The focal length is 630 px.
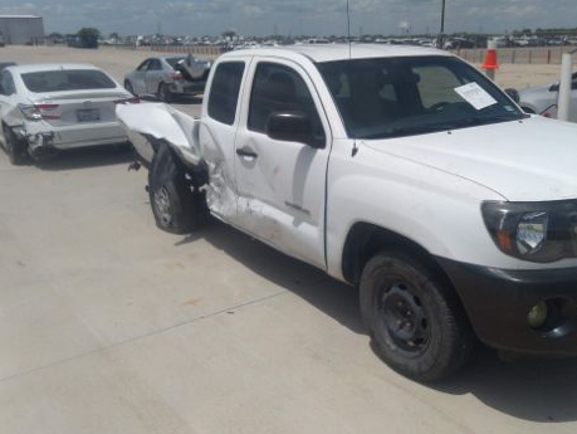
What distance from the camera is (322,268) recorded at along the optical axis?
4311mm

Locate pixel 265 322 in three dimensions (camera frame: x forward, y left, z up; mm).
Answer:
(4614, 162, -769)

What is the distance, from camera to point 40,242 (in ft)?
22.4

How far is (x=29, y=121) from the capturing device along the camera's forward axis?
32.8ft

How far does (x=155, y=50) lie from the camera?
219 ft

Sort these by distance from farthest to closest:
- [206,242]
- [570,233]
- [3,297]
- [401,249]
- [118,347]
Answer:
[206,242] → [3,297] → [118,347] → [401,249] → [570,233]

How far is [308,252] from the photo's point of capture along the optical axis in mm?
4374

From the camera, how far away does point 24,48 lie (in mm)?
71488

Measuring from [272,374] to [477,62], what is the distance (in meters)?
33.7

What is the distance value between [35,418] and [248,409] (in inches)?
47.1

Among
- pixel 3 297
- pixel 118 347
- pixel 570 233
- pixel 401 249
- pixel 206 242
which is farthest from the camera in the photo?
pixel 206 242

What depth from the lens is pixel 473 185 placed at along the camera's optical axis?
3.14 m

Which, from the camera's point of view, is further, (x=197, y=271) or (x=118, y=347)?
(x=197, y=271)

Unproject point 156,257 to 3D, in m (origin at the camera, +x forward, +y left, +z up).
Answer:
(6.17, 1.27, -0.39)

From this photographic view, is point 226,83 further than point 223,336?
Yes

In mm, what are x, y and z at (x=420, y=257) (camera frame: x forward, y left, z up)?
(3474, -739, -225)

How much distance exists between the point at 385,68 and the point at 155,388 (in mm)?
2681

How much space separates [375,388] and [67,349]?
2159mm

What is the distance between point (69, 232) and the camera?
7130 mm

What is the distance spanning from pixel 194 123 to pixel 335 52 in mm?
1907

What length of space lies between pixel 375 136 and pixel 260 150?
43.8 inches

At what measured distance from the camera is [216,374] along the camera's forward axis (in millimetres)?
3967

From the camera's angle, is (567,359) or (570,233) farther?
(567,359)
